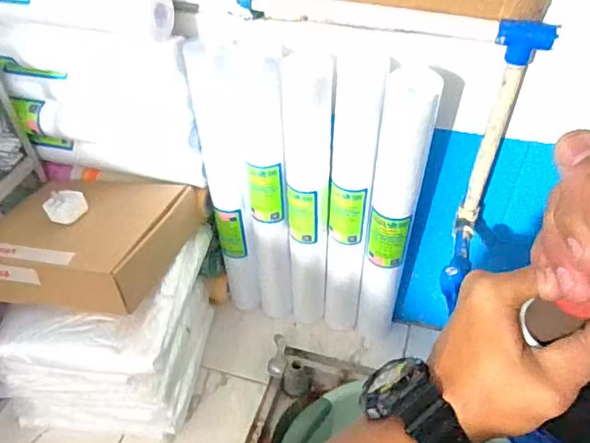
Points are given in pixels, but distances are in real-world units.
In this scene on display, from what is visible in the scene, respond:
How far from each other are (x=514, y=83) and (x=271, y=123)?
0.293m

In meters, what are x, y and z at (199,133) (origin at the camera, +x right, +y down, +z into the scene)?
(-0.134, -0.124, 0.704)

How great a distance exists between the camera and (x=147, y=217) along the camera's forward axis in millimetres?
706

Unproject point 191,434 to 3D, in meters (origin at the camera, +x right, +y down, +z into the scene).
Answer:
(-0.163, 0.336, 0.792)

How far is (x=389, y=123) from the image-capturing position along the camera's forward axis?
0.591 meters

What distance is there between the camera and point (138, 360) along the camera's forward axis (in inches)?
26.05

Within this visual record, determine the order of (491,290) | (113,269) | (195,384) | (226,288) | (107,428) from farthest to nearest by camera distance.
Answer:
(226,288), (195,384), (107,428), (113,269), (491,290)

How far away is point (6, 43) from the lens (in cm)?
67.9

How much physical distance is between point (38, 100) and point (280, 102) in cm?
38.0

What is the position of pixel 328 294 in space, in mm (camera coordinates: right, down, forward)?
(59, 128, 880)

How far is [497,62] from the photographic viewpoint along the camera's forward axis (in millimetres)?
556

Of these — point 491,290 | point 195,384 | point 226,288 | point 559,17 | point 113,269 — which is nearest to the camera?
point 491,290

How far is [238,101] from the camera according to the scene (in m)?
0.647

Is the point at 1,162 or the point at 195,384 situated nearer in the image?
the point at 1,162

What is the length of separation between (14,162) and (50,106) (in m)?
0.108

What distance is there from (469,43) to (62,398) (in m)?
0.714

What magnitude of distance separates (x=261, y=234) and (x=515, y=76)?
16.99 inches

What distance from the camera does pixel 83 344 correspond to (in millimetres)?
664

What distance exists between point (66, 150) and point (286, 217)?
370 millimetres

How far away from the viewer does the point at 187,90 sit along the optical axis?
2.157 feet

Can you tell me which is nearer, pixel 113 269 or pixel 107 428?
pixel 113 269

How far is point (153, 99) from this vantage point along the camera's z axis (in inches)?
27.14

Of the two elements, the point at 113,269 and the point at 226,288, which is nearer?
the point at 113,269
